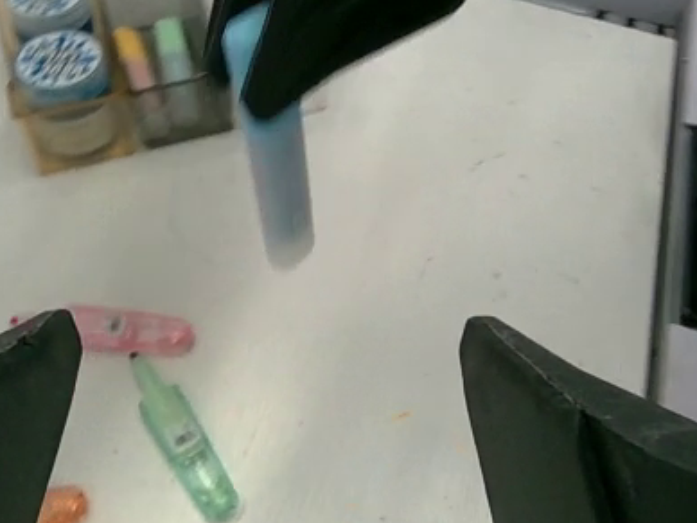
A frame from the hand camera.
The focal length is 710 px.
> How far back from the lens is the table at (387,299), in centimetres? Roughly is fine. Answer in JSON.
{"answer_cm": 49}
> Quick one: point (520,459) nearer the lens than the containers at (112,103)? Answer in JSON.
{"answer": true}
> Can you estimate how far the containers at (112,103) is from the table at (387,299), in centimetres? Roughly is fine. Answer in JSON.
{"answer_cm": 24}
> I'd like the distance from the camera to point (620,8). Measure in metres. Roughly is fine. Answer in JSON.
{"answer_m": 0.74}
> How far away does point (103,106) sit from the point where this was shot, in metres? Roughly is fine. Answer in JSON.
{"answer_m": 0.49}
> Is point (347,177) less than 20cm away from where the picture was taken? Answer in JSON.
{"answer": false}
